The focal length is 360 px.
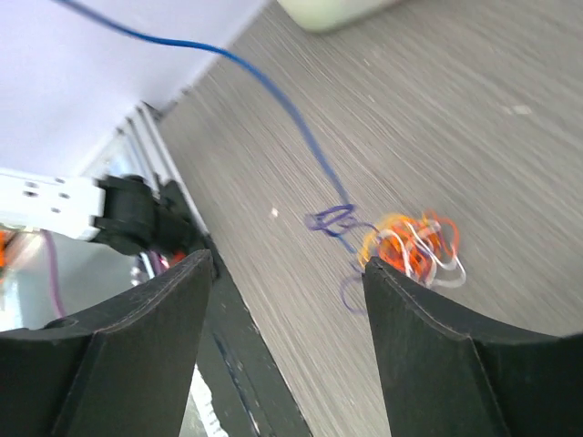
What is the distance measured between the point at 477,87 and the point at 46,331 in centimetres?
43.0

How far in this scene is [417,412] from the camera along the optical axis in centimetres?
8.6

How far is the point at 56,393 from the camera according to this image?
0.188 ft

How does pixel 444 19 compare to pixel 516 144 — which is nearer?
pixel 516 144

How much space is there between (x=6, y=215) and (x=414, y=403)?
0.414m

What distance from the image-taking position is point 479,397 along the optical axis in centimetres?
6.1

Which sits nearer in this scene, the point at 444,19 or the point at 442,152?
the point at 442,152

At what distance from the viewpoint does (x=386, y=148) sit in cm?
41.5

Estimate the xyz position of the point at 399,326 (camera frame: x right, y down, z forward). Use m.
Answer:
(0.030, 0.030, 0.100)

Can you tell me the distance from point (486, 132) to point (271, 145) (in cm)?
26.8

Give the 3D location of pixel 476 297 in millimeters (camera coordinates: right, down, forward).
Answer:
(172, 74, 331)

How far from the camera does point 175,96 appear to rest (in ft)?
2.260

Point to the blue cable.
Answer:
(273, 91)

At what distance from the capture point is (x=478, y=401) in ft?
0.204

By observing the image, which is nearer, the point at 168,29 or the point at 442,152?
the point at 442,152

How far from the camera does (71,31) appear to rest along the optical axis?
1.798 feet

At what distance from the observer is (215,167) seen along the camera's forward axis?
54.7 cm

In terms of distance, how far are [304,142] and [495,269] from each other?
0.270m
